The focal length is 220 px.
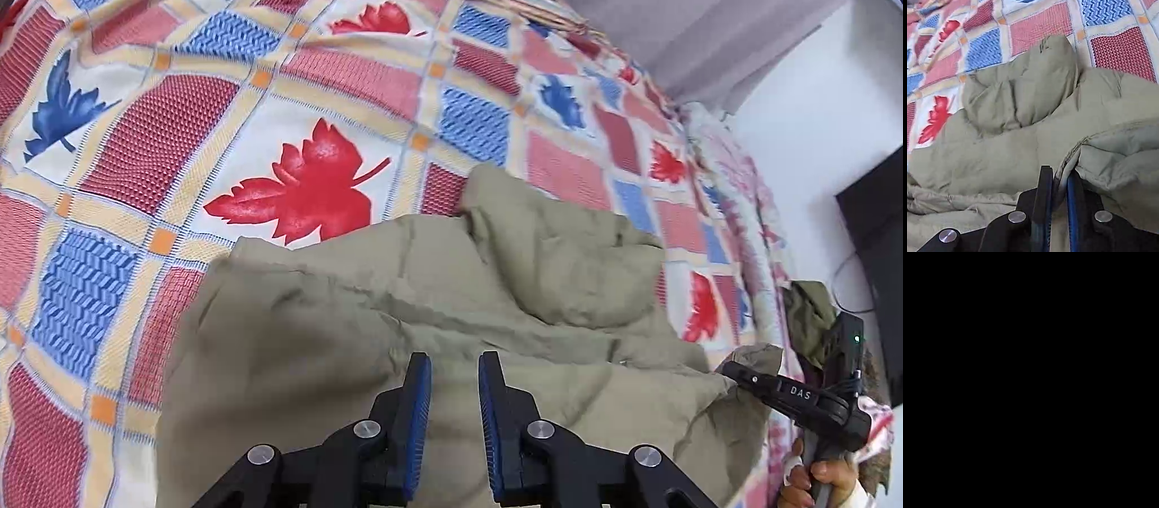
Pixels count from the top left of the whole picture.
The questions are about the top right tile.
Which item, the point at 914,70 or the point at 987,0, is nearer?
the point at 987,0

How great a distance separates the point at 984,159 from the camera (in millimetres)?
350

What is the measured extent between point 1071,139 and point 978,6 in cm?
51.3

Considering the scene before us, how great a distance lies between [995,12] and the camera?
0.48 m

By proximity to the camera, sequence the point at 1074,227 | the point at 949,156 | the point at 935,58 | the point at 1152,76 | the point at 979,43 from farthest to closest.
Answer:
the point at 935,58, the point at 979,43, the point at 949,156, the point at 1152,76, the point at 1074,227

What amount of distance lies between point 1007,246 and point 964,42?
22.13 inches

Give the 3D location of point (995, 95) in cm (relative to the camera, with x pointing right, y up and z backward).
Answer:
(-6.3, 5.1, -37.1)

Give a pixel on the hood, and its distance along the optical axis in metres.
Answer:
(1024, 91), 0.340 metres

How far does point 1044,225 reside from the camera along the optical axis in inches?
3.03

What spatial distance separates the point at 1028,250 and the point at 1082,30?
386 mm

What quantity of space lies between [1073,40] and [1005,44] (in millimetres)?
168

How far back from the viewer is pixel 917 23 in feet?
2.33

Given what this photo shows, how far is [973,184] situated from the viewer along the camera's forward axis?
0.35 m

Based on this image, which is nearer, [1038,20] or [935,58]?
[1038,20]

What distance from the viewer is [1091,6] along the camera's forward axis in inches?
14.95

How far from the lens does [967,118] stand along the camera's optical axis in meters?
0.42

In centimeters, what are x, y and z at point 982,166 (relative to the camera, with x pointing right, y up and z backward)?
(-8.1, -6.5, -34.8)

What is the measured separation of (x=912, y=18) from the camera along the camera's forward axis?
2.436 ft
